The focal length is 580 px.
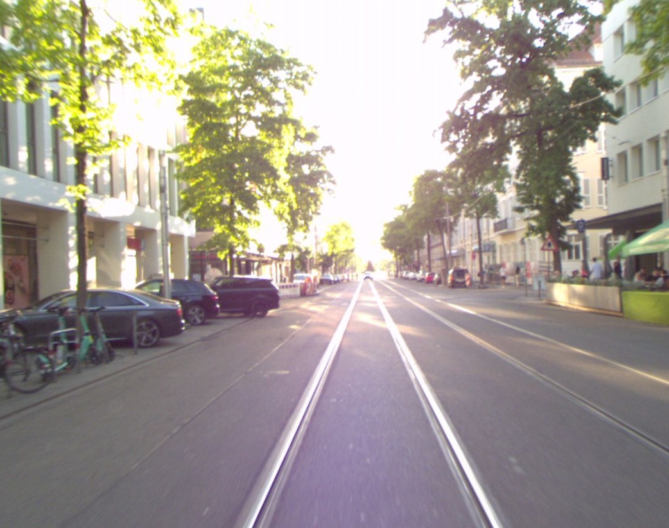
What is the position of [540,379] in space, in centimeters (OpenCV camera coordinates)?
(309, 173, 860)

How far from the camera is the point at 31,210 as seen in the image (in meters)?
17.4

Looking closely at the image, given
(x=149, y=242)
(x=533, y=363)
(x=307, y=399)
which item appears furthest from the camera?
(x=149, y=242)

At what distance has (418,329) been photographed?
54.1 feet

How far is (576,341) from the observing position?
1265 centimetres

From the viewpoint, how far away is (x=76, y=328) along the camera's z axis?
40.4ft

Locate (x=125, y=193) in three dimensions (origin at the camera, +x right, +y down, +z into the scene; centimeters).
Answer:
(-849, -285, 2416)

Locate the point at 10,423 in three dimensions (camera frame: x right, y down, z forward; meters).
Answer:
(-4.26, 2.11, 7.75)

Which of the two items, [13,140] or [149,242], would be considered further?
[149,242]

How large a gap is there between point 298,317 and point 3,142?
37.8 ft

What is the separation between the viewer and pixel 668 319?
590 inches

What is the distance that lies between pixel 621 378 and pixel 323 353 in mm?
5845

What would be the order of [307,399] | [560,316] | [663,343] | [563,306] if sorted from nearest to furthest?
[307,399] → [663,343] → [560,316] → [563,306]

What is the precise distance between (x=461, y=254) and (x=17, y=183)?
219 ft

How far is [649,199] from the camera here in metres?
26.7

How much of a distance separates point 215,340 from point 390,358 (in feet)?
23.6

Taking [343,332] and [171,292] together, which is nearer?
[343,332]

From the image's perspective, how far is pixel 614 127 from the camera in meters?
30.3

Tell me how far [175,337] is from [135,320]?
1.52 meters

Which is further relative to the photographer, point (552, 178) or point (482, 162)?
point (482, 162)

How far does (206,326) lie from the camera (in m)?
21.1

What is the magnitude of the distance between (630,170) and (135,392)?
1065 inches

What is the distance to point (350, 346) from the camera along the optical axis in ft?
43.7
